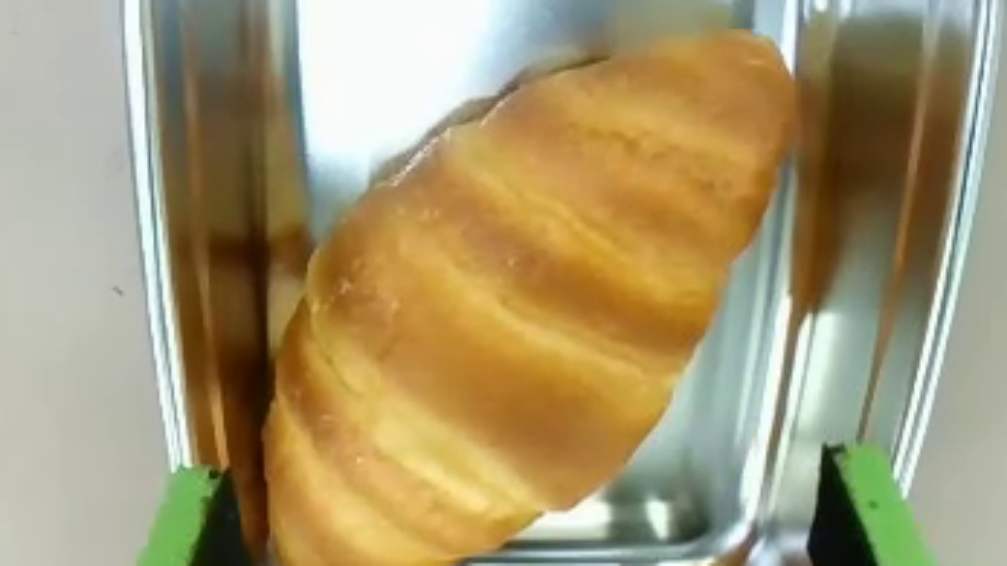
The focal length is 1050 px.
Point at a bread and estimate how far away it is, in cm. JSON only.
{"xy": [503, 317], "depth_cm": 16.8}
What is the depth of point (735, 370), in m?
0.217
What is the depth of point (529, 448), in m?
0.171
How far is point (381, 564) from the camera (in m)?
0.185
